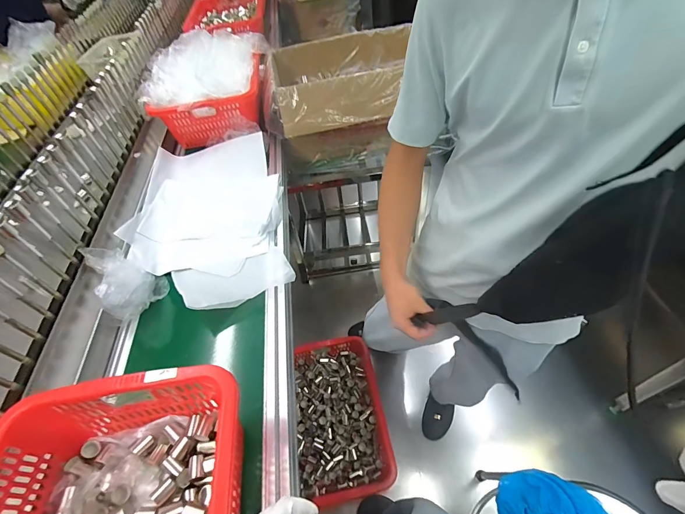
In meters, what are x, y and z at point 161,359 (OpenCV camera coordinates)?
(-0.418, 0.236, 0.800)

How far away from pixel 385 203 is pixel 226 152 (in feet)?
2.401

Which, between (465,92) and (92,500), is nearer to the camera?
(465,92)

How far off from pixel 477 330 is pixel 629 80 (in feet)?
1.463

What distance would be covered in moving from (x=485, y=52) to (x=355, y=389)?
1.153 metres

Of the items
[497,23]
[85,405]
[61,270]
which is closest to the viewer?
[497,23]

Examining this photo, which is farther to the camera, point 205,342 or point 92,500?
point 205,342

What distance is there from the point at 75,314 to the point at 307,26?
1.953 m

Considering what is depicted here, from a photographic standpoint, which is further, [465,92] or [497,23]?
[465,92]

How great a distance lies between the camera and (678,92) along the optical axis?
374 millimetres

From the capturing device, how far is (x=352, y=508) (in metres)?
1.150

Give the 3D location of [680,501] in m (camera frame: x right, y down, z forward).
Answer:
(0.279, 0.202, 0.286)

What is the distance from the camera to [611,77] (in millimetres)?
390

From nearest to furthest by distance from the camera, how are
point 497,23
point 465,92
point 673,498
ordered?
point 673,498
point 497,23
point 465,92

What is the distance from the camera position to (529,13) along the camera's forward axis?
39.8 centimetres

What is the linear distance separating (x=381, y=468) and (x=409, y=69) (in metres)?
1.180

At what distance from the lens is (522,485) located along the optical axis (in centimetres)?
65.4

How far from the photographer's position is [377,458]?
3.883 feet

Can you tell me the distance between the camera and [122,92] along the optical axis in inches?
44.69

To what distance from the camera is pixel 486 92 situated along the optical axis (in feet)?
1.533

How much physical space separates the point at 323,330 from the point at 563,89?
1.659m

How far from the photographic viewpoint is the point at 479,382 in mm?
842

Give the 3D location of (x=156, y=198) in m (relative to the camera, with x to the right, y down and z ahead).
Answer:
(-0.553, -0.175, 1.032)
